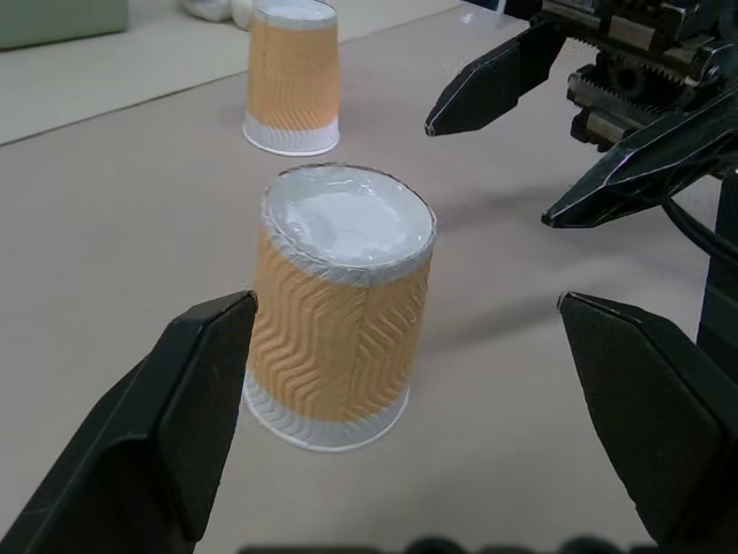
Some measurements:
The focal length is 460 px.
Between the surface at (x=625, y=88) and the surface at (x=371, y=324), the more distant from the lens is the surface at (x=625, y=88).
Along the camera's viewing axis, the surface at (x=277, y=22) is 26 cm out.
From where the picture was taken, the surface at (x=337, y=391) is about 16 cm away.
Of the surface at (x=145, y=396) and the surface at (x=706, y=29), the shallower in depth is the surface at (x=145, y=396).
